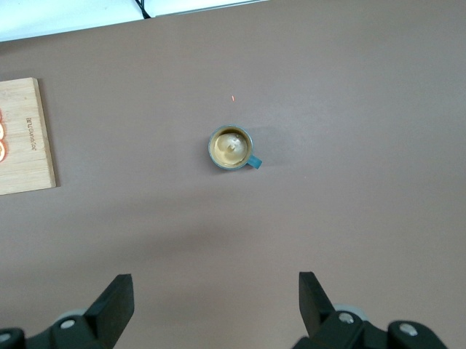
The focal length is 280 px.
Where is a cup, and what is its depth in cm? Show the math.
Position in the image: (230, 142)
Opposite edges: (208, 148), (252, 145)
Apparent size = √((252 - 208)² + (148 - 145)²) = 44 px
Actual size ≈ 9.1 cm
Distance from the camera = focal length × actual size / apparent size = 280 × 9.1 / 44 = 57.9 cm
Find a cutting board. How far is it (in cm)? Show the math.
Position in the image: (26, 167)
Opposite edges: (12, 80), (28, 190)
Apparent size = √((28 - 12)² + (190 - 80)²) = 111 px
Actual size ≈ 23.8 cm
Distance from the camera = focal length × actual size / apparent size = 280 × 23.8 / 111 = 60.0 cm
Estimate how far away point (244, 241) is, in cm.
62.2
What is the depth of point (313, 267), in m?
0.623
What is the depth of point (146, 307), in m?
0.634
